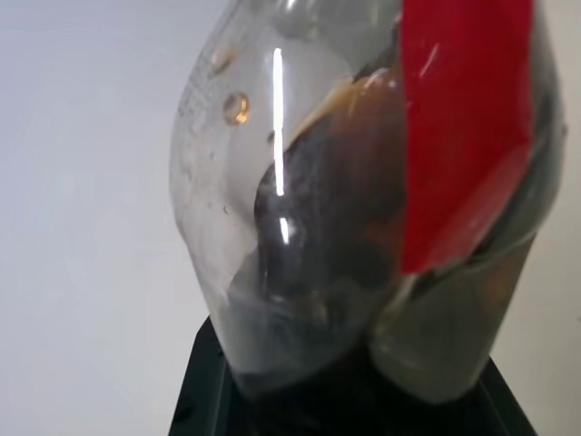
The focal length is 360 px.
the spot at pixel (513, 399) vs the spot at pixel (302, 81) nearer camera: The spot at pixel (513, 399).
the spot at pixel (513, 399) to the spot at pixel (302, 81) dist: 6.3 inches.
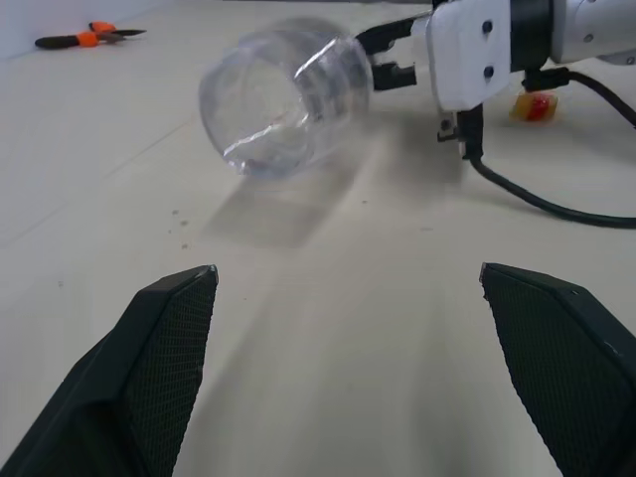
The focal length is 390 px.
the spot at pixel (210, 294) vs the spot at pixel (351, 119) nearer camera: The spot at pixel (210, 294).
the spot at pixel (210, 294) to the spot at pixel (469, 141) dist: 7.1 inches.
